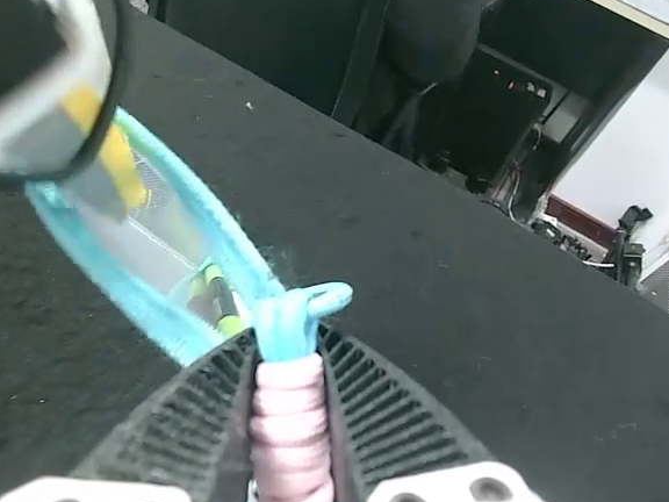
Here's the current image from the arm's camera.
less depth (the point at column 474, row 145 vs the point at column 637, row 415) ... point at column 637, row 415
depth to the point at column 479, row 69 (feet) ... 5
the point at column 617, row 245 observed depth (feet) ... 5
